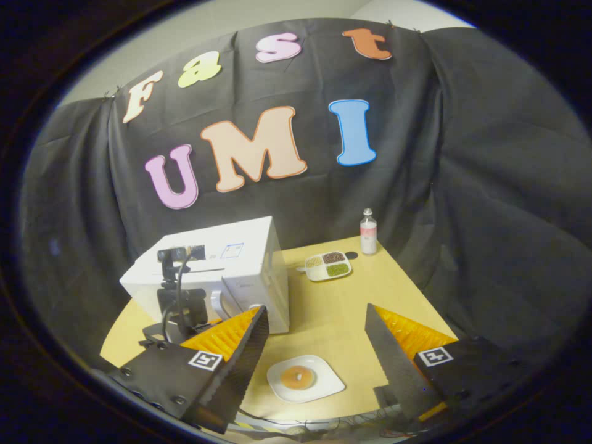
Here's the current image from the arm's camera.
Does the spot at (378, 92) appear closer to the camera than the yellow wooden worktop located at (345, 308) in this picture? no
How far away does the spot at (365, 246) sit from the point where this was shot in centimeters? 67.8
please estimate depth for the spot at (189, 150)
(in centimeters) 67.6
